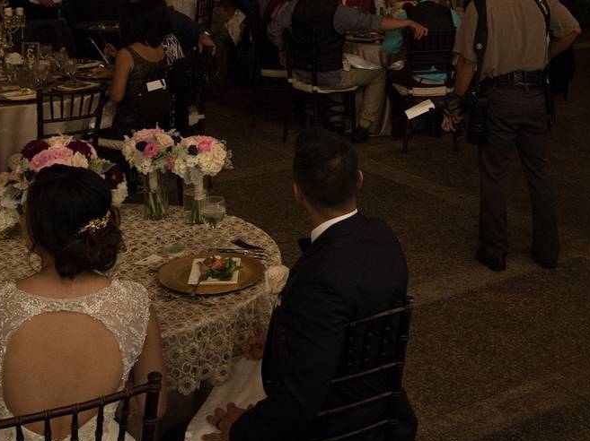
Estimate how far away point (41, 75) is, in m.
5.594
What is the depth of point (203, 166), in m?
3.355
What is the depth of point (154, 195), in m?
3.428
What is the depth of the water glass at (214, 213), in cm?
337.7
